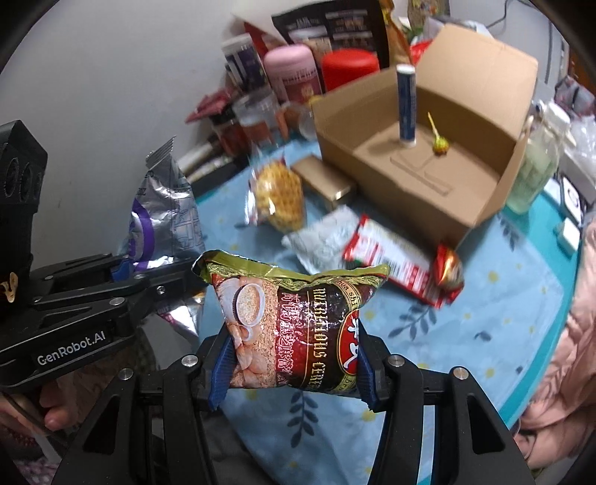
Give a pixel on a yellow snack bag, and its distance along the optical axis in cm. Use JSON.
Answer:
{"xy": [279, 198], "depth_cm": 26.2}

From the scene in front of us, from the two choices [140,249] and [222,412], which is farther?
[222,412]

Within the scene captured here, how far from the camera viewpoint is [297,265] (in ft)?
0.967

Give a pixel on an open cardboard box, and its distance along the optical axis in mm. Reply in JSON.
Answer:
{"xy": [440, 157], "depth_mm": 307}

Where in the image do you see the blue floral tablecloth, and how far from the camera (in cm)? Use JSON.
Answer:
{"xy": [484, 299], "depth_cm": 20.5}

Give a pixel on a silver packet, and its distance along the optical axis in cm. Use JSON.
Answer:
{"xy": [320, 239], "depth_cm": 25.0}

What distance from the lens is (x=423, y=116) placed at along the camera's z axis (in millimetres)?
327

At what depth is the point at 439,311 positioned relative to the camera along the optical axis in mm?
221

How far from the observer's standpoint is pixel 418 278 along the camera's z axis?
229 mm

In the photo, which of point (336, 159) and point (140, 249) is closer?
point (140, 249)

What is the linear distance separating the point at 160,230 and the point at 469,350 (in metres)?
0.312

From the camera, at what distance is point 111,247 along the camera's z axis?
52.5cm

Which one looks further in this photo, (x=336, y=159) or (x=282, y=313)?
(x=336, y=159)

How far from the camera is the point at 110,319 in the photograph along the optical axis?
2.37 inches

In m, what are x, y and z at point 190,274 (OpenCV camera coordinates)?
(-0.057, 0.011, 0.118)

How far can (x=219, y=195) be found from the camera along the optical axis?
0.393m

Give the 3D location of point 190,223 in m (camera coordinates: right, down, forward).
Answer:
(-0.059, -0.018, 0.121)

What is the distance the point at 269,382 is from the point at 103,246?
694 mm

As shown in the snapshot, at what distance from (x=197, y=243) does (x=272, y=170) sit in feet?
0.569

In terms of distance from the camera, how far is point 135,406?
4.9cm

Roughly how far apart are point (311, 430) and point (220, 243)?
0.945 ft

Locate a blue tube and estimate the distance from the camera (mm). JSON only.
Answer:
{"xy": [406, 101], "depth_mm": 257}

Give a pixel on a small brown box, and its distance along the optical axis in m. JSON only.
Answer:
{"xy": [324, 183], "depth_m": 0.299}
